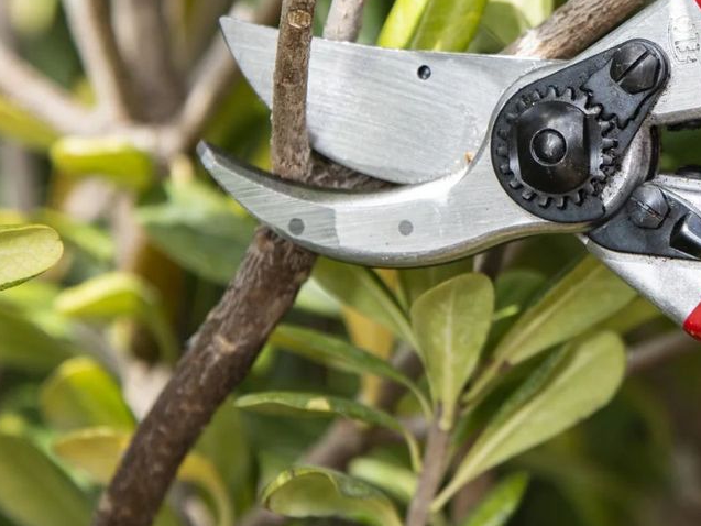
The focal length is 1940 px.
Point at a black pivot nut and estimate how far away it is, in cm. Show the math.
Pixel: (552, 148)
Opposite edges: (547, 101), (557, 194)
Size in the image = sqrt((557 - 547)^2 + (194 - 101)^2) = 94 px
True size: about 1.8 cm
Distance from the camera = focal length * true size / size in the image = 1940 * 1.8 / 94 = 37.1 cm
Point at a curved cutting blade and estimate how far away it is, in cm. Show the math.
Pixel: (384, 215)
Opposite edges: (212, 175), (578, 229)
Size in the image = sqrt((578 - 212)^2 + (229 - 175)^2) = 370 px
True size: about 7.0 cm
Distance from the camera = focal length * true size / size in the image = 1940 * 7.0 / 370 = 36.7 cm
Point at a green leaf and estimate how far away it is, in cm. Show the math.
Pixel: (547, 405)
Opposite edges: (435, 505), (622, 343)
Size in the image = sqrt((622 - 435)^2 + (505 - 343)^2) = 247 px
True size: about 4.9 cm
Distance from the camera = focal length * true size / size in the image = 1940 * 4.9 / 247 = 38.5 cm
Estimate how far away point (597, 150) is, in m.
0.37
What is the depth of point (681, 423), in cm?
55.9
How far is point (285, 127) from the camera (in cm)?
35.9
